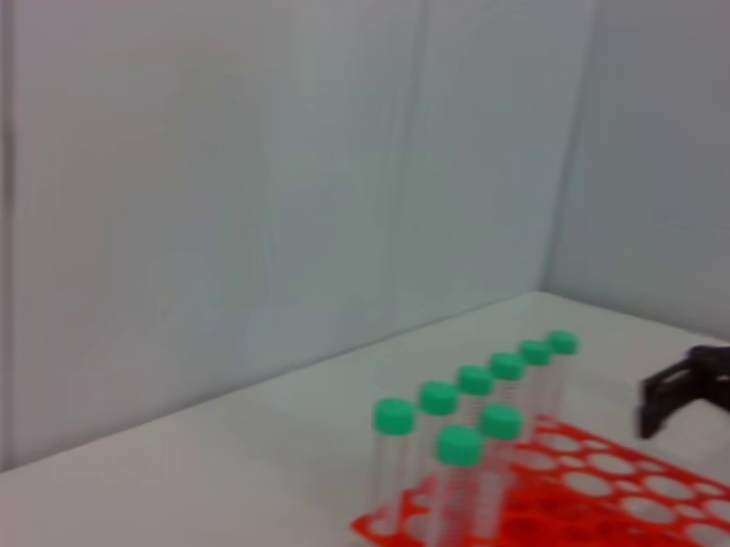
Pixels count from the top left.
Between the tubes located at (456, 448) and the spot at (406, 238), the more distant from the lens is the spot at (406, 238).
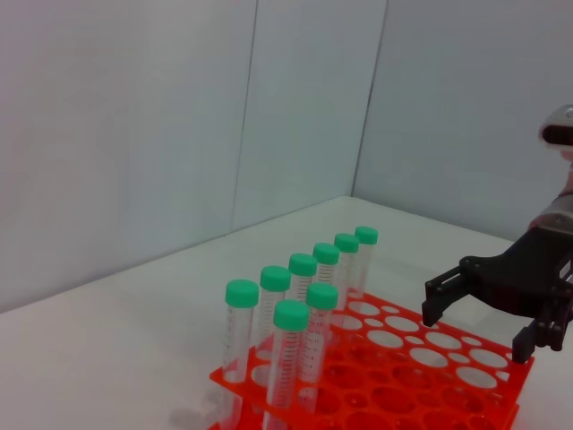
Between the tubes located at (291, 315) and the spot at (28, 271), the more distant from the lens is the spot at (28, 271).
